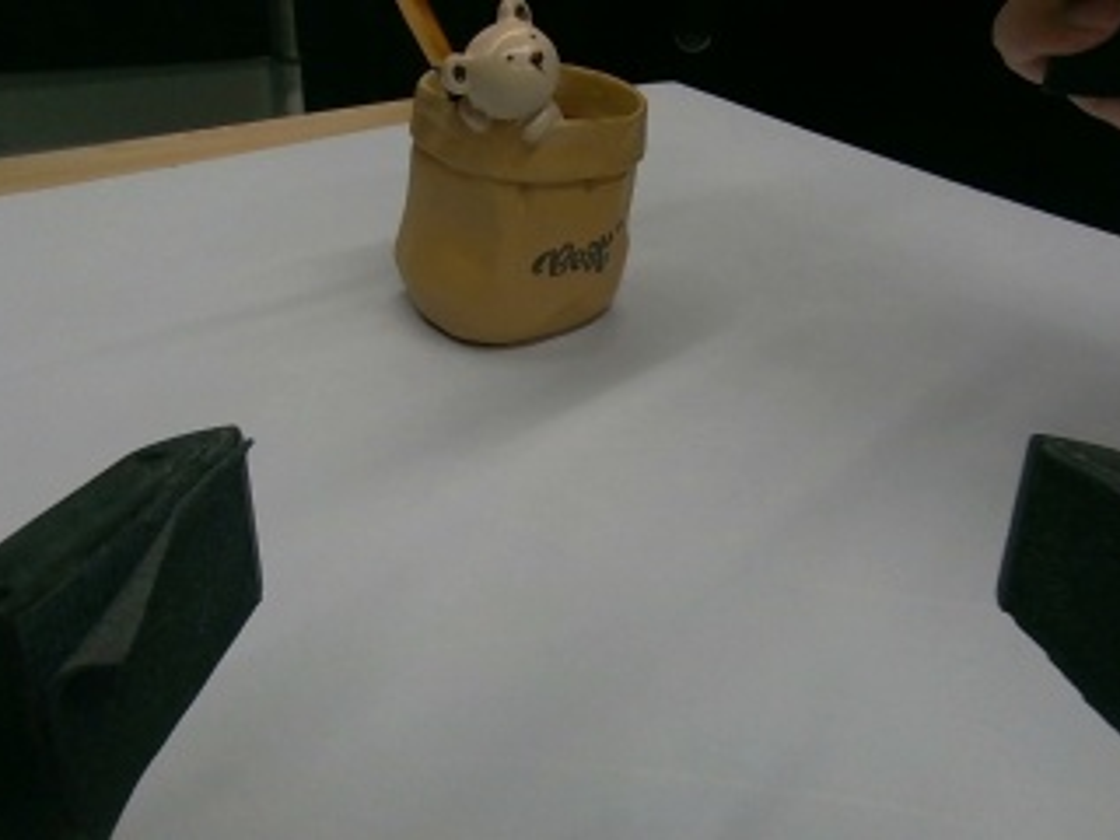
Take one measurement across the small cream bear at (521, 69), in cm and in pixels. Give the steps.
True size ≈ 2.7 cm
Endpoints: (476, 114), (548, 43)
Apparent size = √((548 − 476)² + (114 − 43)²) = 101 px
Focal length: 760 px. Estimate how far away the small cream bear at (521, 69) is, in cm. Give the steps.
Depth = focal length × true size ÷ apparent size = 760 × 2.7 ÷ 101 = 20.3 cm
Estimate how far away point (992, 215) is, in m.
0.438
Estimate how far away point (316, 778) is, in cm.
14.4
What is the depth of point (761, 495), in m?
0.224
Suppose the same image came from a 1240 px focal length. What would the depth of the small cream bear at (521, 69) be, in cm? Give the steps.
Depth = focal length × true size ÷ apparent size = 1240 × 2.7 ÷ 101 = 33.1 cm
